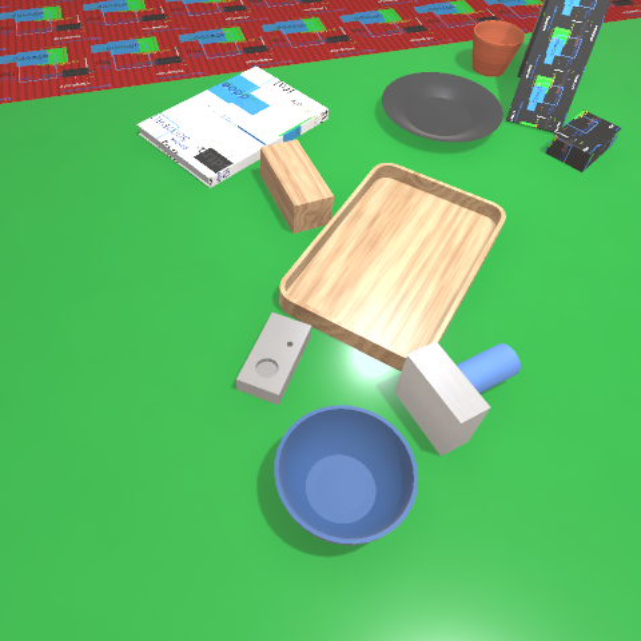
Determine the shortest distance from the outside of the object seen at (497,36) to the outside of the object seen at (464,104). Roughly 4.8 cm
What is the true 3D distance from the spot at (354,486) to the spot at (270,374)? Roughly 11.1 cm
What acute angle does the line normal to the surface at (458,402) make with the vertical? Roughly 0 degrees
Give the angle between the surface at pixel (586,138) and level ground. Roughly 0 degrees
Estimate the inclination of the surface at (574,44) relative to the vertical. Roughly 38 degrees
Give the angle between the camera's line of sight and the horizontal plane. Roughly 53 degrees
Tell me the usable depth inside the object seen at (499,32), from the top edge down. Roughly 4.6 cm
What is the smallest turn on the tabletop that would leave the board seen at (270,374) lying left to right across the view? Roughly 70 degrees
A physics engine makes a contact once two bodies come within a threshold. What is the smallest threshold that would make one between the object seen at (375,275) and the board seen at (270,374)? Roughly 1.0 cm
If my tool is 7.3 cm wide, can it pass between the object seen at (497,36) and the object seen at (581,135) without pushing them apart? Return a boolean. True
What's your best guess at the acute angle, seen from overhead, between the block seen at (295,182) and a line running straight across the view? Roughly 66 degrees
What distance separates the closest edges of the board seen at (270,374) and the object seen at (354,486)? Roughly 3.9 cm
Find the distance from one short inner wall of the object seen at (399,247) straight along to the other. Roughly 21.6 cm
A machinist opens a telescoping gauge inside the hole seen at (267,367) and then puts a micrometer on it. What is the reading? Roughly 1.9 cm
